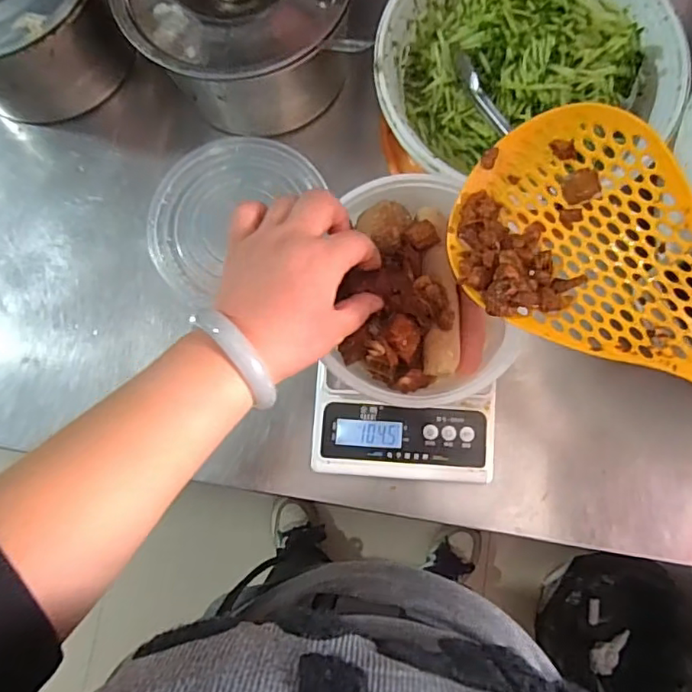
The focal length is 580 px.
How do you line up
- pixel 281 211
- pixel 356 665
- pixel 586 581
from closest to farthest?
pixel 356 665, pixel 281 211, pixel 586 581

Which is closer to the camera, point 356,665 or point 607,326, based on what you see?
point 356,665

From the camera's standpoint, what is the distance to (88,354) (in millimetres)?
535

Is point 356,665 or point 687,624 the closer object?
point 356,665

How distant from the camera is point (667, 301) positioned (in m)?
0.309

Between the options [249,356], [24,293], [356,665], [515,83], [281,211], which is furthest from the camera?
[24,293]

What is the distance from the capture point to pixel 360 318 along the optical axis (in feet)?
1.240

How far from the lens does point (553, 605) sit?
3.490 feet

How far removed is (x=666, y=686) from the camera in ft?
3.249

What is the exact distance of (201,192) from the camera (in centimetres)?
55.5

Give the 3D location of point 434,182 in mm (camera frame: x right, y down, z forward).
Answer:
(68, -123, 430)

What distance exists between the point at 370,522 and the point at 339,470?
880 mm

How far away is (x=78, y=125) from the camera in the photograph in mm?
597

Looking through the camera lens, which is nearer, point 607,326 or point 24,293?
point 607,326

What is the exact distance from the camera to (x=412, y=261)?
408mm

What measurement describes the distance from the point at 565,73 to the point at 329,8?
7.79 inches

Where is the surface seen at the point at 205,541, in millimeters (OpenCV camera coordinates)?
(-167, 237, 714)

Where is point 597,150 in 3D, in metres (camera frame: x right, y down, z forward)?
(0.150, -0.116, 0.332)

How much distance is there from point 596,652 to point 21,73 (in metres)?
1.303

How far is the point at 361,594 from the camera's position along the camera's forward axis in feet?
1.152

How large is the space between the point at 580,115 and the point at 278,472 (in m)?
0.357

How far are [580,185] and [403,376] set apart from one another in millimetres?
166
